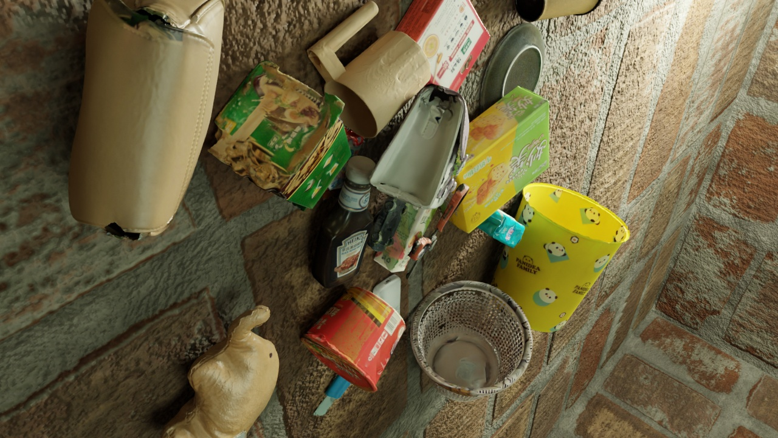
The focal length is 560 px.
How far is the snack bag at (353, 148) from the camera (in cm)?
72.1
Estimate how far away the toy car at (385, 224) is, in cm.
84.4
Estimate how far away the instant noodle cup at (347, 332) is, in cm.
84.4
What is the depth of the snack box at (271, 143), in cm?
59.6
